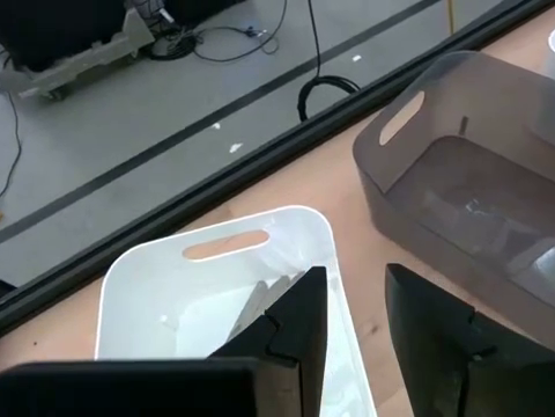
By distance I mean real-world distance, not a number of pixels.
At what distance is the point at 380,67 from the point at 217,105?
76.6 cm

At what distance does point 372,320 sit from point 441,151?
0.164m

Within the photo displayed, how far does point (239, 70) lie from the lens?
1.879 meters

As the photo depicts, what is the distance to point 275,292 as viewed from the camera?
28.1cm

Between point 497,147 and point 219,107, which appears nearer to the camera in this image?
point 497,147

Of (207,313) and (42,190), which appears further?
(42,190)

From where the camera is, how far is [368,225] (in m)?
0.300

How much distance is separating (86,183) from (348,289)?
1.659 metres

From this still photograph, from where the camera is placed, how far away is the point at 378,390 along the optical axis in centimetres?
23.2

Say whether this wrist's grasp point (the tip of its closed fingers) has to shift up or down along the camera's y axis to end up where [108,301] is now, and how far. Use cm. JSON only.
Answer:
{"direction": "down", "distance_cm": 3.2}

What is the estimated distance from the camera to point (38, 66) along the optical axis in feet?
6.491

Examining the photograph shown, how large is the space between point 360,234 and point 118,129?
5.856 feet

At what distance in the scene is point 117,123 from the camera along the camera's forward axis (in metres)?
1.865

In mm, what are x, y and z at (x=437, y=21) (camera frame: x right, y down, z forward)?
(785, -916, 1757)

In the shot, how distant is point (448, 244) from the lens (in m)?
0.231

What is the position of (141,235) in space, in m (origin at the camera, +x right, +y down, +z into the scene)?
(-0.111, 0.023, 0.323)

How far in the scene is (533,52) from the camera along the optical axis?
358 millimetres

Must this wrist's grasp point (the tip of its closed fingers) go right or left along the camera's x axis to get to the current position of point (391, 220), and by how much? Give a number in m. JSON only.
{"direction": "right", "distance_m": 0.061}

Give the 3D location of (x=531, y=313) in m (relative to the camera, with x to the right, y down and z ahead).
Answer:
(0.151, 0.063, 0.206)

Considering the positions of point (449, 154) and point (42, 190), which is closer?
point (449, 154)

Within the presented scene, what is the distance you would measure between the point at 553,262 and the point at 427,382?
0.794 ft

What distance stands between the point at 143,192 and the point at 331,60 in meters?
1.034

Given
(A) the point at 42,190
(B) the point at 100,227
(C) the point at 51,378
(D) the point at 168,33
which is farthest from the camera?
(D) the point at 168,33

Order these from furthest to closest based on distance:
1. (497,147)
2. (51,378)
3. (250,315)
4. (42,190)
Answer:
(42,190)
(497,147)
(250,315)
(51,378)

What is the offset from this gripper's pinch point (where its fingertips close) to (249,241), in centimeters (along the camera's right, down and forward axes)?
(-4.1, 0.3, 15.6)

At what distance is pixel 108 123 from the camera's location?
1.881m

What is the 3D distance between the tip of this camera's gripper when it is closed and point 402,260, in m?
0.186
